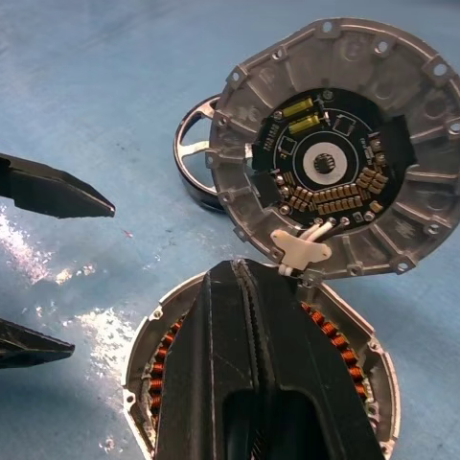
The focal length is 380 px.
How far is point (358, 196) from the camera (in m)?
0.141
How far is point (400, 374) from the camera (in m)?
0.165
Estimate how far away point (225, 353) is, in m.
0.065
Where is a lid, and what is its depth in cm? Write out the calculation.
Pixel: (345, 131)
Edge pixels: (283, 40), (411, 267)
Size in the image = √((411 − 283)² + (267 − 40)²) = 261 px
Actual size ≈ 9.1 cm
Depth = focal length × actual size ÷ size in the image = 380 × 9.1 ÷ 261 = 13.2 cm
